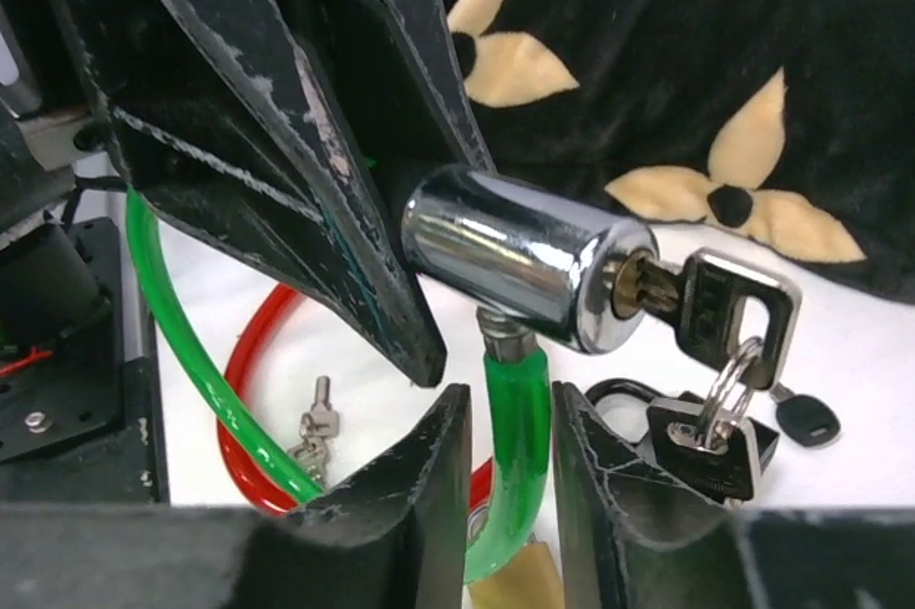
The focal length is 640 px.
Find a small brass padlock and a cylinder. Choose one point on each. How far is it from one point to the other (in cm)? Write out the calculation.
Small brass padlock: pixel (520, 593), depth ≈ 25.1 cm
Cylinder: pixel (520, 246), depth ≈ 9.3 cm
Offset in the image plane ≈ 11.8 cm
Depth offset = 25.1 - 9.3 = 15.8 cm
Total distance = √(offset in the image plane² + depth offset²) = √(11.8² + 15.8²) = 19.7 cm
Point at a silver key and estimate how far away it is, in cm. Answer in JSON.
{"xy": [320, 419], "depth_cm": 32.5}
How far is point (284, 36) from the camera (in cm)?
10.1
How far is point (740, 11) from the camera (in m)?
0.340
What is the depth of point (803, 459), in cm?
30.4
